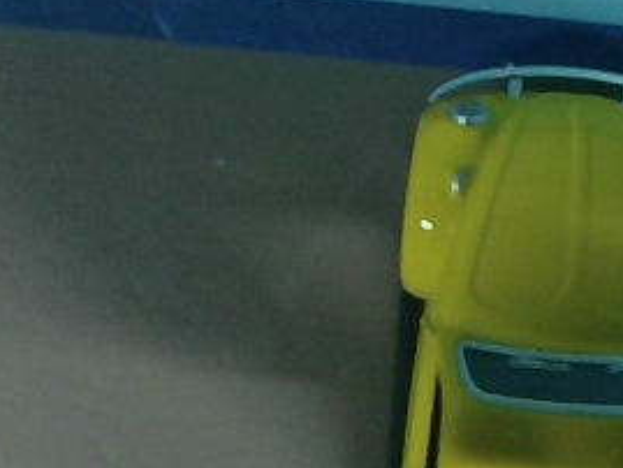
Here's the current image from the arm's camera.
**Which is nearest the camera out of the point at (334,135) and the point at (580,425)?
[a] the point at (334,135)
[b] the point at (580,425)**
[b]

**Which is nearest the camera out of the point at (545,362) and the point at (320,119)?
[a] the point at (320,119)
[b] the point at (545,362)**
[b]

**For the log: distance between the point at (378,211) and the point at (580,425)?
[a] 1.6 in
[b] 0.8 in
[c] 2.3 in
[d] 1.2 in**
[c]

